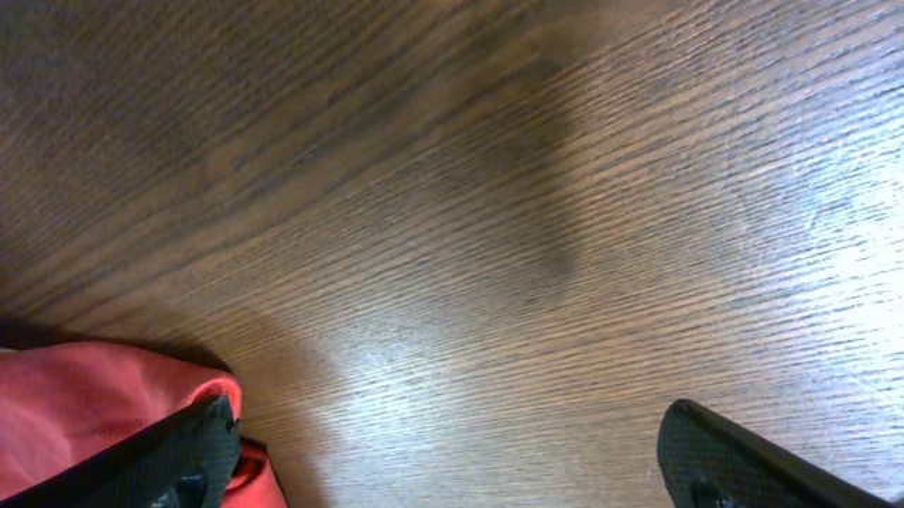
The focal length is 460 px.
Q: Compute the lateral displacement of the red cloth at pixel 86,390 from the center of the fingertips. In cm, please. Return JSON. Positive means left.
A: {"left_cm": 16}
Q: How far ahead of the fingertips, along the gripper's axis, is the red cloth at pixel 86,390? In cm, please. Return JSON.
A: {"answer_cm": 8}
